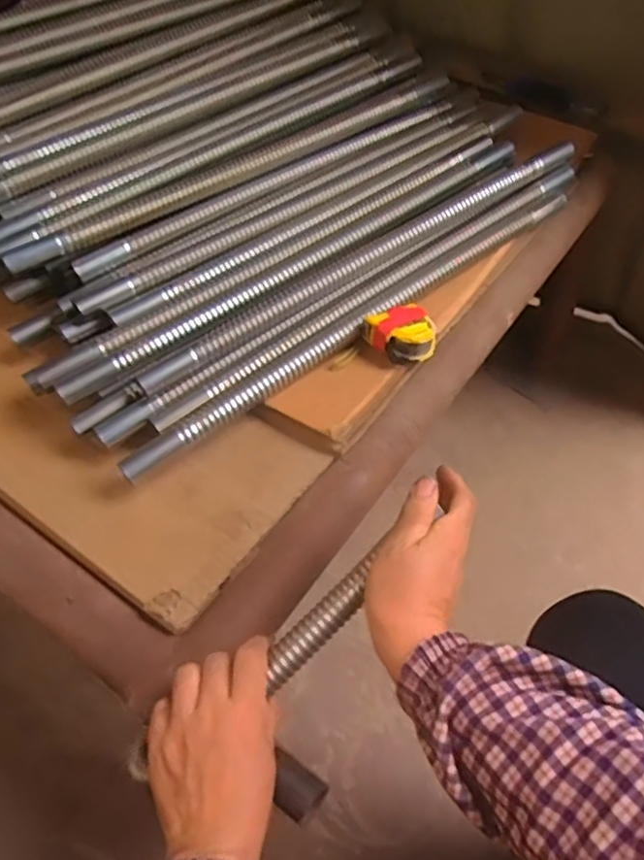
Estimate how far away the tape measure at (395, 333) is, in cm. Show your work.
Opposite edges: (362, 333), (436, 333)
True span: about 7.3 cm
Apparent span = 436 - 362 = 74 px
Focal length: about 650 px
Depth = focal length * true span / apparent span = 650 * 7.3 / 74 = 64.1 cm
